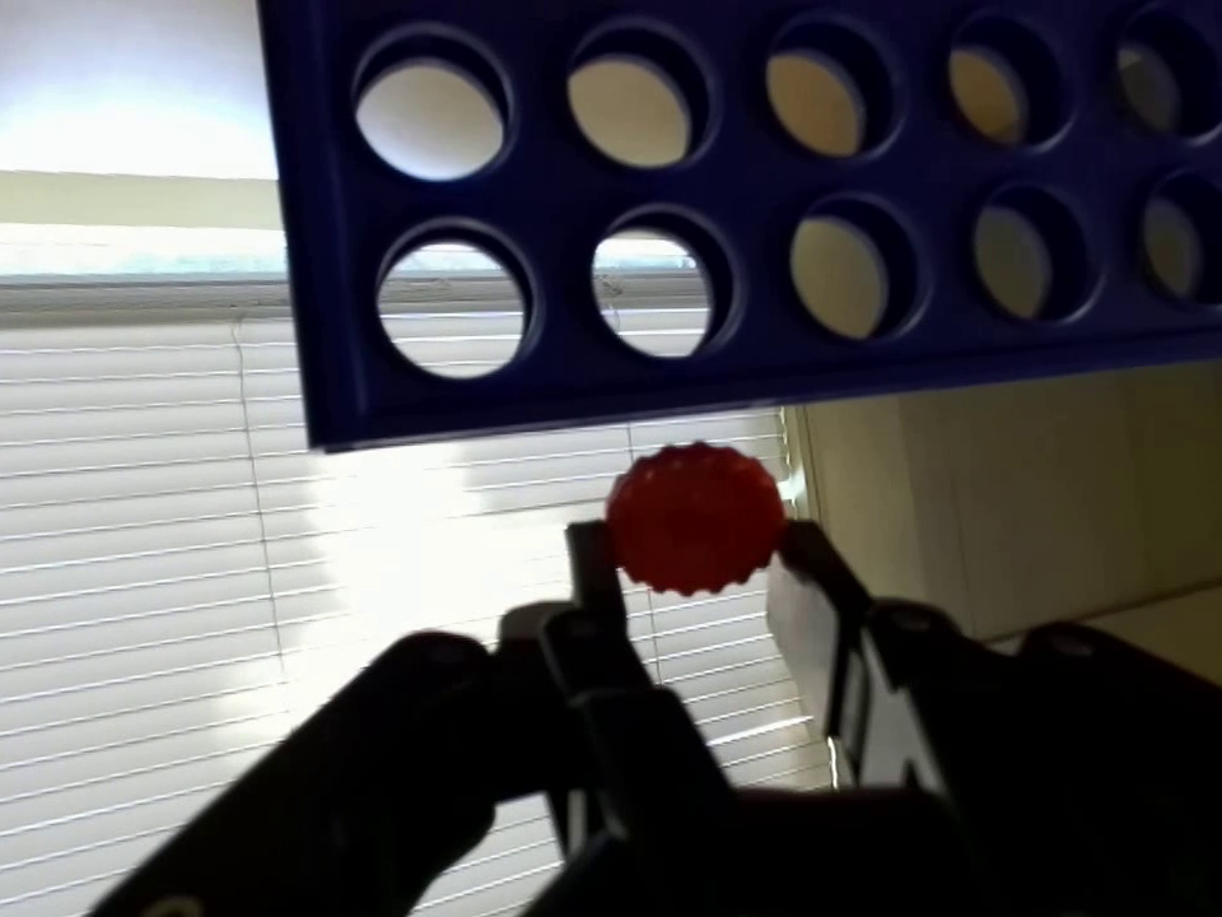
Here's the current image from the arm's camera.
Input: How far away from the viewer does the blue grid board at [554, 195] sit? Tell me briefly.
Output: It's about 16.1 centimetres away.
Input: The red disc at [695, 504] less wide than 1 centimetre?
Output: No
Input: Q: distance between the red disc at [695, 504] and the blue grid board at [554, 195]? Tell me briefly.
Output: Estimated: 5.8 centimetres.
